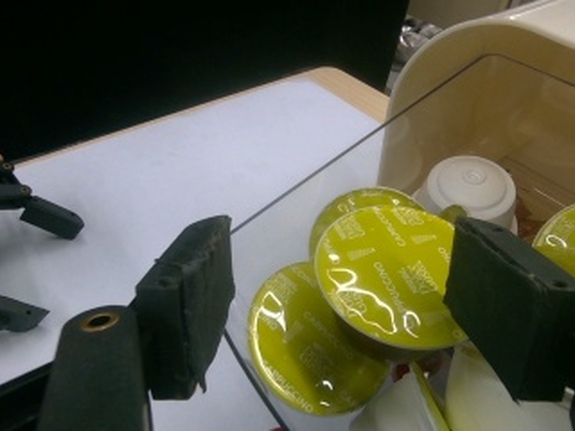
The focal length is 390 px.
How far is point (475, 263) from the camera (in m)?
0.081
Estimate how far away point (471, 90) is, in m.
0.195
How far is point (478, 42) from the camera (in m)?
0.144
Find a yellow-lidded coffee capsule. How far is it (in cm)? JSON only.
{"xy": [387, 273], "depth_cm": 11.4}
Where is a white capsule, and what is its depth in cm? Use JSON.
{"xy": [468, 189], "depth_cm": 16.8}
